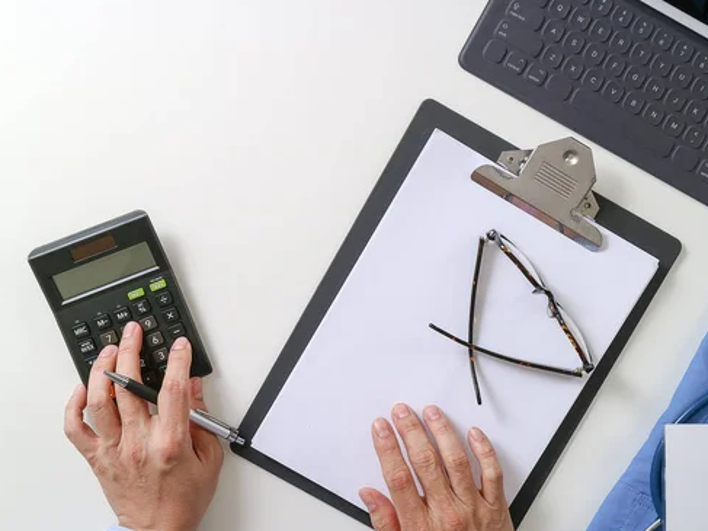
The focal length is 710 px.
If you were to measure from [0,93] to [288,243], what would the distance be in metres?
0.31

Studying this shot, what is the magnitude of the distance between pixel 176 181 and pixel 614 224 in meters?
0.43

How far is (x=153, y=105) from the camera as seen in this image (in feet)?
2.25

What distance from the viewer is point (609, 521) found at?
704mm

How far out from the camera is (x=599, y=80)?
0.69 metres

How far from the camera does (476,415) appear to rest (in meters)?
0.69

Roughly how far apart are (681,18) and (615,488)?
0.47 meters

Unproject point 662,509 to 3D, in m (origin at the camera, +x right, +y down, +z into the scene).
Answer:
(0.29, 0.23, 0.67)

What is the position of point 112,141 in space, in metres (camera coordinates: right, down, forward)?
(-0.23, -0.12, 0.69)

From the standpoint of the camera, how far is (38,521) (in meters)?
0.70

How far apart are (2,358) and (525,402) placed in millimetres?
510

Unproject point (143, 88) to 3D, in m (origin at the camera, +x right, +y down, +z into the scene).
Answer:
(-0.20, -0.17, 0.69)

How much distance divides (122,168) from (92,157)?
0.10 ft

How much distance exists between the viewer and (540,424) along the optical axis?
2.27 ft

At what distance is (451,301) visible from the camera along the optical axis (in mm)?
681

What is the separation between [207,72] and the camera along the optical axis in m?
0.69

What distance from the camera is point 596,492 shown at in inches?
28.2

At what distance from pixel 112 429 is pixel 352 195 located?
12.6 inches
